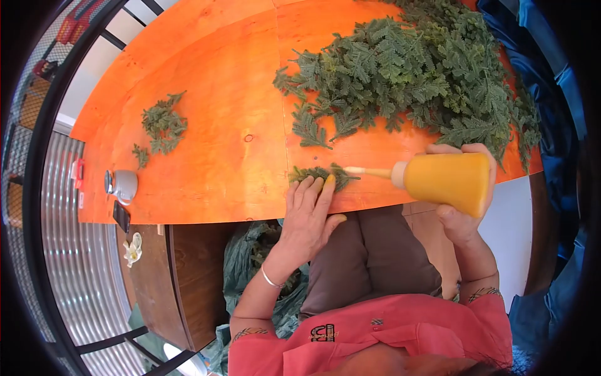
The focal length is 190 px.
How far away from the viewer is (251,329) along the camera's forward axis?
0.267 metres

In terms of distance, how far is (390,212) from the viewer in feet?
1.107

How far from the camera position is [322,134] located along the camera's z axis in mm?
343

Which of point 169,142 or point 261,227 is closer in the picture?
point 169,142

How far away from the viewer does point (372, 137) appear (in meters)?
0.330

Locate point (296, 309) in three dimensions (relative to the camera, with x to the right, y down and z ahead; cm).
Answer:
(-0.3, 35.9, 47.0)

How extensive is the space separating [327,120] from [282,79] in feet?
0.435

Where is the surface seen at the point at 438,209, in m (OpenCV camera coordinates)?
(0.116, 0.021, 0.127)

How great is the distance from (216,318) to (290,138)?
64.7 cm

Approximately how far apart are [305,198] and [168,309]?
0.565 metres

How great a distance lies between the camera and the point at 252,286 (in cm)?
32.2

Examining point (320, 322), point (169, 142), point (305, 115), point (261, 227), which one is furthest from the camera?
point (261, 227)

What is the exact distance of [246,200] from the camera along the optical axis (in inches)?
14.46

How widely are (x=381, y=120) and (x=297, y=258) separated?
0.944ft

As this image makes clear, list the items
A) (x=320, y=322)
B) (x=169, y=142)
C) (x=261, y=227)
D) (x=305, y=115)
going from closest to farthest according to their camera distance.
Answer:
(x=320, y=322), (x=305, y=115), (x=169, y=142), (x=261, y=227)

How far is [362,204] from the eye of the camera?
1.045 feet

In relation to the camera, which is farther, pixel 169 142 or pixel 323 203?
pixel 169 142

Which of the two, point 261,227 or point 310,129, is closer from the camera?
point 310,129

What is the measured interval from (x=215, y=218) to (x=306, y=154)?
23.1cm

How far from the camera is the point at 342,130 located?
0.330 metres

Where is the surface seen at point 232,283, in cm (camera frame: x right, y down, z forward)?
(-22.5, 34.3, 57.6)

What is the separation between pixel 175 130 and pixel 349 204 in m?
0.461

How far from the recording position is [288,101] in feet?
1.239
